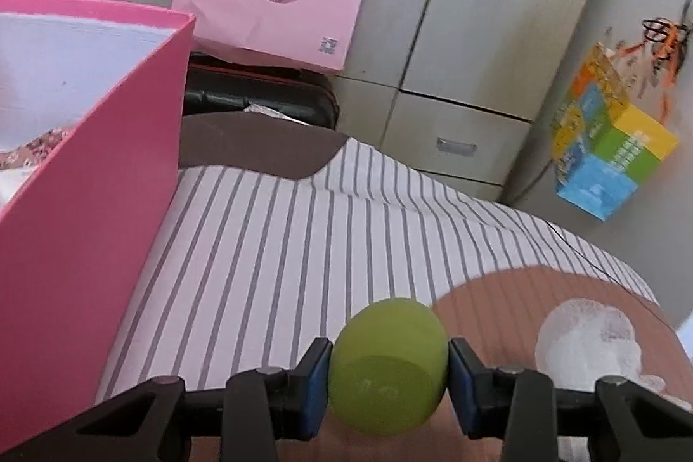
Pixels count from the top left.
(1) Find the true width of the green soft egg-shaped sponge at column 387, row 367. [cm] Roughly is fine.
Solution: Close to 3 cm.
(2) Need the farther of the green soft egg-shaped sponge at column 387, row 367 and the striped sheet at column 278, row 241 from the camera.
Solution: I'd go with the striped sheet.
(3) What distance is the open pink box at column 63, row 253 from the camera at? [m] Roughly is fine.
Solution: 0.11 m or so.
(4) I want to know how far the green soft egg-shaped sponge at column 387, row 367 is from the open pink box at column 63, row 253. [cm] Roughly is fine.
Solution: About 10 cm apart.
